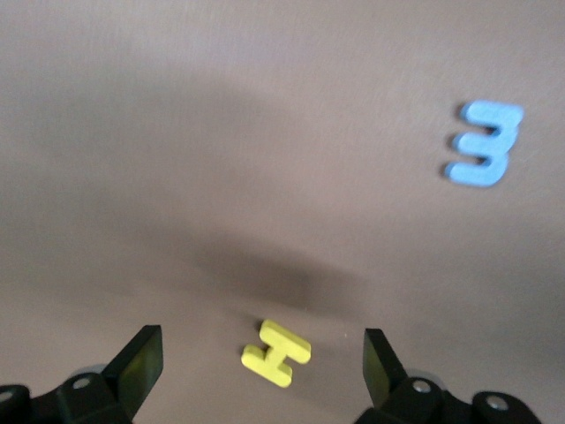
Does point [495, 85] appear closer to the camera than point [64, 284] in this picture? Answer in JSON. -> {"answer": true}
Say how far point [426, 79] is from point [364, 302]. (in cm) A rough figure will do. Answer in JSON. -> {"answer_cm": 12}
Check whether point [426, 79] lies at a greater depth than point [364, 302]. Answer in JSON. -> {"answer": false}
Distance of point [282, 241] from the lens? (in cm) A rough figure will do. Answer in JSON. -> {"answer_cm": 18}
How far is point [24, 331] from me, looking through this camera? (in cm) A rough figure will do. Answer in JSON. -> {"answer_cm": 21}
